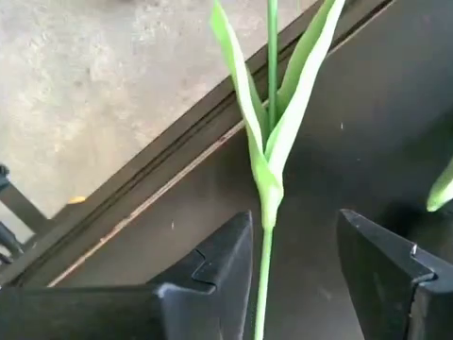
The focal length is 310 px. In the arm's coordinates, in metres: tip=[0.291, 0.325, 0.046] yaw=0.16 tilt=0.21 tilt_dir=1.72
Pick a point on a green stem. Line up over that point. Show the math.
Green stem: pixel (268, 142)
Spot straight below the gripper: (292, 191)
Offset right in the image ≈ -0.012 m
Offset up in the image ≈ 0.026 m
Image right, in the arm's axes = (cos(yaw), sin(yaw)) = (cos(0.16), sin(0.16)) = (0.987, 0.159)
Image up, in the arm's axes = (-sin(yaw), cos(yaw)) = (-0.159, 0.987)
Move = offset right × image right + offset up × image up = -0.012 × (0.987, 0.159) + 0.026 × (-0.159, 0.987) = (-0.016, 0.024) m
Target = tip + move = (0.291, 0.325) + (-0.016, 0.024) = (0.275, 0.349) m
Distance to move = √((-0.016)² + 0.024²) = 0.029 m
Lined up before the move (within 0.02 m)? 0.029 ≥ 0.02, so no
